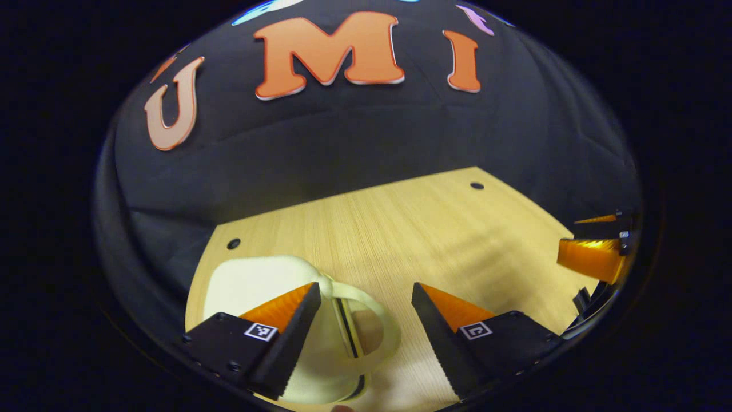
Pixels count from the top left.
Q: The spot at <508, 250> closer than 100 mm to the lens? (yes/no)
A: No
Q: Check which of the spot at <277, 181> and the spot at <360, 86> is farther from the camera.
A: The spot at <277, 181> is the farther one.
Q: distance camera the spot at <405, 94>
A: The spot at <405, 94> sits about 330 mm away.
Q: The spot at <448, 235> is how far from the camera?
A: About 362 mm.
